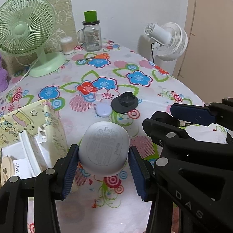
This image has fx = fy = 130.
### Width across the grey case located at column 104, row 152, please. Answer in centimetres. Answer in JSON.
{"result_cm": 4.3}

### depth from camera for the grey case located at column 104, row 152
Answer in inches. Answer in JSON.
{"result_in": 4.1}

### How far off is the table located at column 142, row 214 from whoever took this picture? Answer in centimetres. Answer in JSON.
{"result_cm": 16.6}

